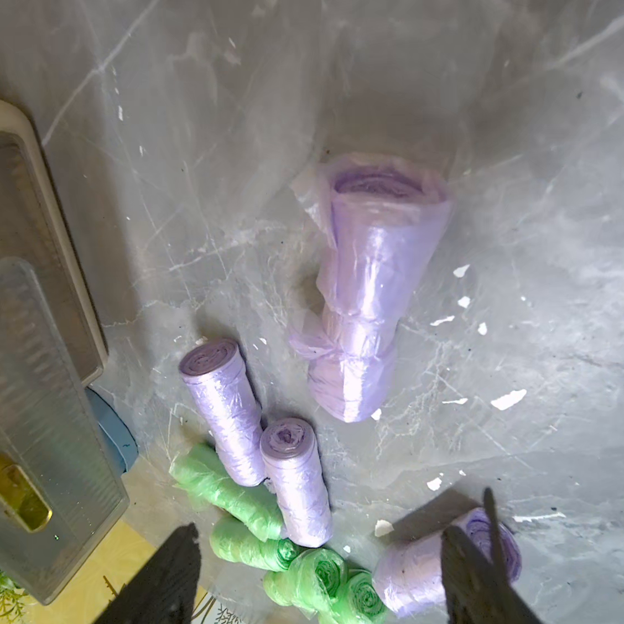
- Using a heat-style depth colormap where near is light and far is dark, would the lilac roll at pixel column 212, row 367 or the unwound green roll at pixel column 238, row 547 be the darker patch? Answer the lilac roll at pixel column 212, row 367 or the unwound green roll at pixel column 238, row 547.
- The unwound green roll.
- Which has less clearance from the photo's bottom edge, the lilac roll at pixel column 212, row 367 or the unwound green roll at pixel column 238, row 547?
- The unwound green roll.
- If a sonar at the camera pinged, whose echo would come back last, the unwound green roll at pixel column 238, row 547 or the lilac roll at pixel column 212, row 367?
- The unwound green roll.
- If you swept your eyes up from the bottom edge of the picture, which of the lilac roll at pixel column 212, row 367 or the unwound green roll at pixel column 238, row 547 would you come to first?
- The unwound green roll.
